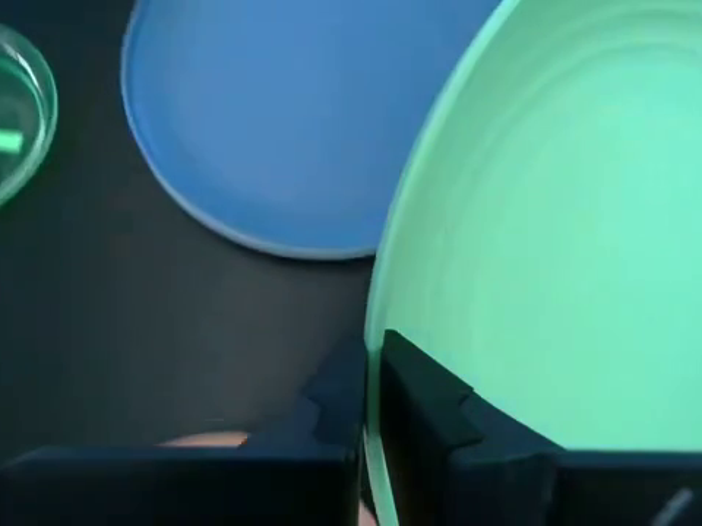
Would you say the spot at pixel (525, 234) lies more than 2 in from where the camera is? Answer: yes
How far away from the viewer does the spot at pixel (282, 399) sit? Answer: 10.9 in
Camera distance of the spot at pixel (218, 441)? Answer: 10.3 in
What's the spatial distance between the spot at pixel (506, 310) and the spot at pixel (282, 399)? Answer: 6.9 in
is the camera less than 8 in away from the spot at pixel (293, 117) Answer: no
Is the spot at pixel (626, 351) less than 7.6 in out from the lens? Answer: yes
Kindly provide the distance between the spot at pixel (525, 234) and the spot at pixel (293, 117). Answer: 8.4 in
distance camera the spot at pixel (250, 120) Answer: 12.2 in
